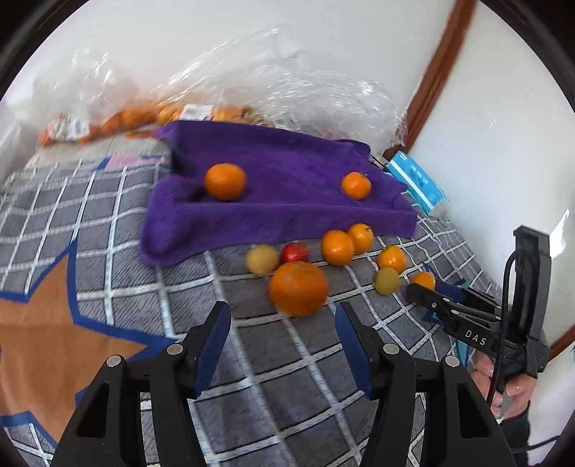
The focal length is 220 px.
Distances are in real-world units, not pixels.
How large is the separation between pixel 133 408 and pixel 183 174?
215mm

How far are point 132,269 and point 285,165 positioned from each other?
0.248m

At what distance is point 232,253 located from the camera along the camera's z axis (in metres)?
0.176

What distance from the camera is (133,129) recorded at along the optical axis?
0.874ft

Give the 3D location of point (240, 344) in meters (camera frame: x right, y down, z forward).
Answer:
(-0.027, 0.059, 0.127)

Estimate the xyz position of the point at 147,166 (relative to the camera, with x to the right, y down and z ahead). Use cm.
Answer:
(-15.8, -9.6, 20.8)

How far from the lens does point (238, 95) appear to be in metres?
0.330

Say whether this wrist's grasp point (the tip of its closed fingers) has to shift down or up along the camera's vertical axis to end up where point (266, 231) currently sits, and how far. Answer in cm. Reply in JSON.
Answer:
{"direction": "up", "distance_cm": 5.0}

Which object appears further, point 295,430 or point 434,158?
point 434,158

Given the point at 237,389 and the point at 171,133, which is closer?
the point at 237,389

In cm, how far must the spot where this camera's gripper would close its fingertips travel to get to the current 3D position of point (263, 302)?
2.9

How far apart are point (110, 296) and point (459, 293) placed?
329mm

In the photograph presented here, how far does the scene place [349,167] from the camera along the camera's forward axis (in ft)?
1.233

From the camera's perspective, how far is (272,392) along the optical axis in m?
0.110

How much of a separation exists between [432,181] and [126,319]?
1.762ft

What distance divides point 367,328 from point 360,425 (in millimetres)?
86

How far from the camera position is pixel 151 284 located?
131mm

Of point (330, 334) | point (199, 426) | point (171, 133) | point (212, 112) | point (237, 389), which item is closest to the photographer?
point (199, 426)

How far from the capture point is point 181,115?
0.976ft

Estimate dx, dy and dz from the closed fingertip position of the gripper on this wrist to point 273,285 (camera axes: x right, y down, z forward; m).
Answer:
(-0.007, -0.010, 0.020)

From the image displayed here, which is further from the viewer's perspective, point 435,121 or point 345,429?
point 435,121

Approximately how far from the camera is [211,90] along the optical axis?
0.300 meters

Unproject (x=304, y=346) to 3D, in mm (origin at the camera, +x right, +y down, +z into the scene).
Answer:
(14, 66, 140)

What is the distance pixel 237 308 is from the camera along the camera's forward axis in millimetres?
144

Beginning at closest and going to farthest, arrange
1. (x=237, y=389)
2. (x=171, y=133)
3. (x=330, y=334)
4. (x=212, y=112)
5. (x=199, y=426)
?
(x=199, y=426)
(x=237, y=389)
(x=330, y=334)
(x=171, y=133)
(x=212, y=112)

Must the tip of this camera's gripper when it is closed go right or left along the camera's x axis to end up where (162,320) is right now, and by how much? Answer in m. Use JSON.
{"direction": "left", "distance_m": 0.076}

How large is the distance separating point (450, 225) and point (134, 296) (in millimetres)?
620
